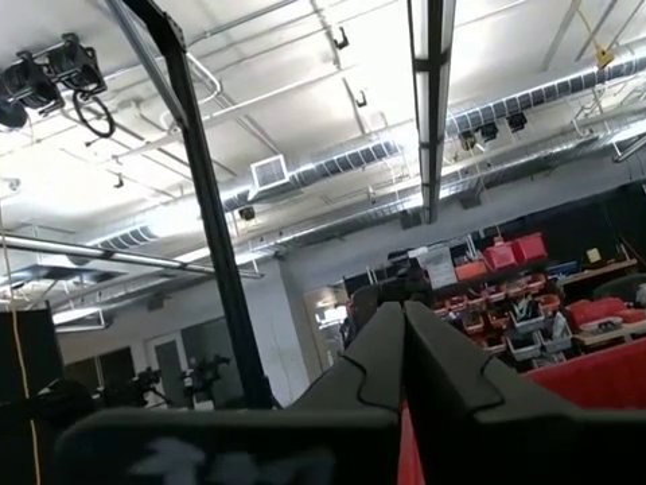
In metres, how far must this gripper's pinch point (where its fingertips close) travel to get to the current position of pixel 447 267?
2.33

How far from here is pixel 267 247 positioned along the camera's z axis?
5.22 meters

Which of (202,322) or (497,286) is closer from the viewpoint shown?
(497,286)

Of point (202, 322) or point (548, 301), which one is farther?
point (202, 322)

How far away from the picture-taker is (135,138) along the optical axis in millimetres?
3411

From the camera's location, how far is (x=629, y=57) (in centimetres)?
323.5

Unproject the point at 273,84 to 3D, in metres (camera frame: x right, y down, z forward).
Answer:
(-0.354, -1.157, 3.223)

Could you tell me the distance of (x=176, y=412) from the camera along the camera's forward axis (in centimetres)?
3.5

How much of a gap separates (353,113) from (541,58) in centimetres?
159.3

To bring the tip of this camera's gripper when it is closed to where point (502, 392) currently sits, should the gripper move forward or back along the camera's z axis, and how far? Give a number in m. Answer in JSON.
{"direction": "back", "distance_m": 0.048}

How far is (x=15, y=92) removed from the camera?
249.0cm

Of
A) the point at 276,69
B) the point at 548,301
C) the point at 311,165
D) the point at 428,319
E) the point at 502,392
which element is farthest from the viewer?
the point at 311,165

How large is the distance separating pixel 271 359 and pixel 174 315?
1298 millimetres

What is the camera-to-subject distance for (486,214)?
473.9cm

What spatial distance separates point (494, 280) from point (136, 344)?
4.59m

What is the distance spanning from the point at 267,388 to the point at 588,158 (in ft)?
15.90

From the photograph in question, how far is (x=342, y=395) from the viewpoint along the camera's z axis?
6.0 centimetres

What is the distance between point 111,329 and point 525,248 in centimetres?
504.7

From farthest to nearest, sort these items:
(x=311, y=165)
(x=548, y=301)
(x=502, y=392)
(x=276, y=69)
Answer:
1. (x=311, y=165)
2. (x=276, y=69)
3. (x=548, y=301)
4. (x=502, y=392)

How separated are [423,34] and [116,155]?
2.58 meters

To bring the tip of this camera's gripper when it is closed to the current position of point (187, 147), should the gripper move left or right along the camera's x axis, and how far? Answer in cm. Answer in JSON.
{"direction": "left", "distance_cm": 27.8}

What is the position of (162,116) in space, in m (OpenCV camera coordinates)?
(-1.164, -0.917, 3.265)

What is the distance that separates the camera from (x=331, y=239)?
5.35m

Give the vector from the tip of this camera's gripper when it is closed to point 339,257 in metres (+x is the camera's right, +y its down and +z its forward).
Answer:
(0.194, 0.169, 5.172)

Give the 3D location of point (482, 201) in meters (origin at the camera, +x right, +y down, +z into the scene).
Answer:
(1.809, -0.465, 4.803)

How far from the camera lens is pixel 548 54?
11.009 feet

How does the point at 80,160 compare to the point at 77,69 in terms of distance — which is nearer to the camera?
the point at 77,69
